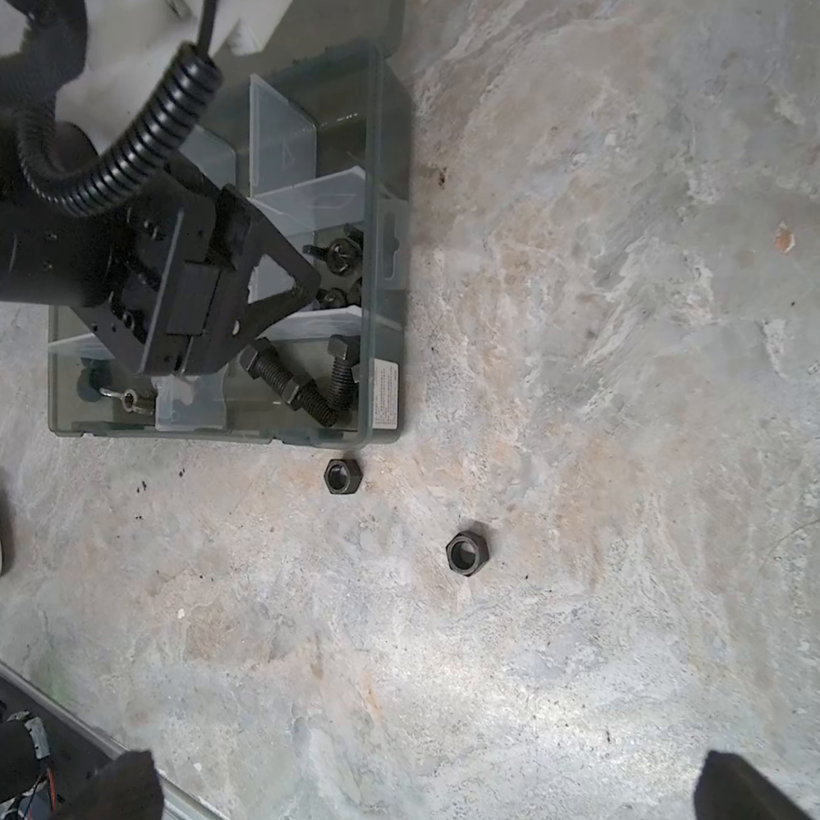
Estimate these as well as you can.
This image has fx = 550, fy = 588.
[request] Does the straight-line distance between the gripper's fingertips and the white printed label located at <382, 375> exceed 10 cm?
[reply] yes
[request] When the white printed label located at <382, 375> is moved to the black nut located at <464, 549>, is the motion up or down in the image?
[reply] down
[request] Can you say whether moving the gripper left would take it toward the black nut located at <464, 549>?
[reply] no
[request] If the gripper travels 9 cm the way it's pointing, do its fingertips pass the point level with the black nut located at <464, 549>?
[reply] no
